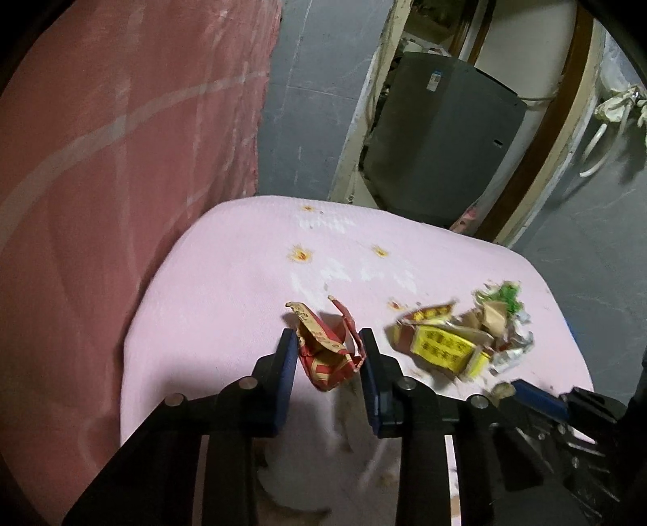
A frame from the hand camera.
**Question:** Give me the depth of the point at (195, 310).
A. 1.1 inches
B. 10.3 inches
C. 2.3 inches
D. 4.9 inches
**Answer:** D

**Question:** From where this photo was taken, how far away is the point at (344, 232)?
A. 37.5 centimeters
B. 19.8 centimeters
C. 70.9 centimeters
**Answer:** B

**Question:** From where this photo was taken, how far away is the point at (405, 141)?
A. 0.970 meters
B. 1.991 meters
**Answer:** A

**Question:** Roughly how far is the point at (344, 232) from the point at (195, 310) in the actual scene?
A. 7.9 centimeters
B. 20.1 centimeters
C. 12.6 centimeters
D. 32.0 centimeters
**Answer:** C

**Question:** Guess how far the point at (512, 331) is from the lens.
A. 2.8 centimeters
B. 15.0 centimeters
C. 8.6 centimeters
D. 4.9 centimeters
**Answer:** B

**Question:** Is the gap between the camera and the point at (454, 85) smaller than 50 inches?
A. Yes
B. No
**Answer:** A

